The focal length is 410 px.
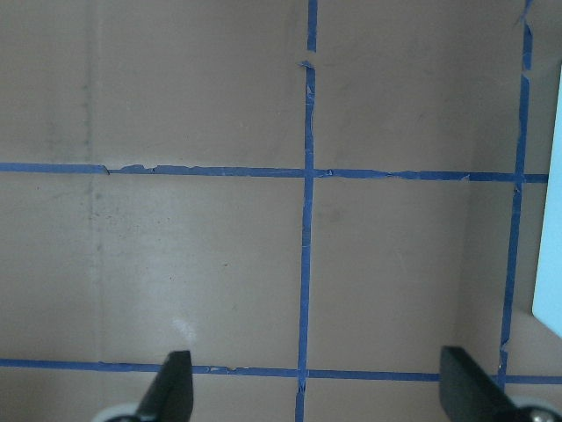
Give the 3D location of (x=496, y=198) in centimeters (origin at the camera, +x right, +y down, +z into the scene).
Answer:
(23.9, -1.1, 46.1)

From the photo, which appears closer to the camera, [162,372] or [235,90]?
[162,372]

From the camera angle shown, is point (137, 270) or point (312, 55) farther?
point (137, 270)

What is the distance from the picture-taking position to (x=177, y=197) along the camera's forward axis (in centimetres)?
47.1

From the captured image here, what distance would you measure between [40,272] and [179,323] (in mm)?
177

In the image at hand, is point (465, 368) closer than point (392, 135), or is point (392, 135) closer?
point (465, 368)

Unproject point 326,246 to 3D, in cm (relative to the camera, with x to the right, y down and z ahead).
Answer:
(4.7, 4.5, 47.2)

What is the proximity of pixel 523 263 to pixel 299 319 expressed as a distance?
0.879ft

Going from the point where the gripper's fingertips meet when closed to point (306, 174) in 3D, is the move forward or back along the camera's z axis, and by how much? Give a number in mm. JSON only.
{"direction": "forward", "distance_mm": 304}

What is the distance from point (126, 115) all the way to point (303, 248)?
0.832 feet

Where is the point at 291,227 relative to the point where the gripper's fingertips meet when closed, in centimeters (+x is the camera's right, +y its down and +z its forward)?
(-0.4, -3.8, 31.1)

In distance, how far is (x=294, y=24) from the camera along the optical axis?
1.464ft

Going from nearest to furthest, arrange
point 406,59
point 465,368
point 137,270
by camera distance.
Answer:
point 465,368 < point 406,59 < point 137,270

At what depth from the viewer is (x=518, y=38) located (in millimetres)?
441

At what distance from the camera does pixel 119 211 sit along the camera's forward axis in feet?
1.56

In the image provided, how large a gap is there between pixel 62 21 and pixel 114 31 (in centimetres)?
6.0

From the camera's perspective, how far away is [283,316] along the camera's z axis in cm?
48.3

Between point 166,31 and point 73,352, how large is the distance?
39.8cm

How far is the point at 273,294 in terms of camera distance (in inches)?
18.92

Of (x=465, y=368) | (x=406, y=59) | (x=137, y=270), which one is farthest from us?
(x=137, y=270)

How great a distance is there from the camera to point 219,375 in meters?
0.49

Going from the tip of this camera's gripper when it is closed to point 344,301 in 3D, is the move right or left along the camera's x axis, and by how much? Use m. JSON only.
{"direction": "right", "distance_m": 0.058}

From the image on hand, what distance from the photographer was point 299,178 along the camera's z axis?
0.47 m

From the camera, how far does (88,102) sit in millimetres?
462

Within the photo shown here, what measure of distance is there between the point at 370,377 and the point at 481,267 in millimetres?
185

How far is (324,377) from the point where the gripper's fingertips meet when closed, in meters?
0.36

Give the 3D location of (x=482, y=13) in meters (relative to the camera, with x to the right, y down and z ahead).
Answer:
(0.214, -0.212, 0.440)
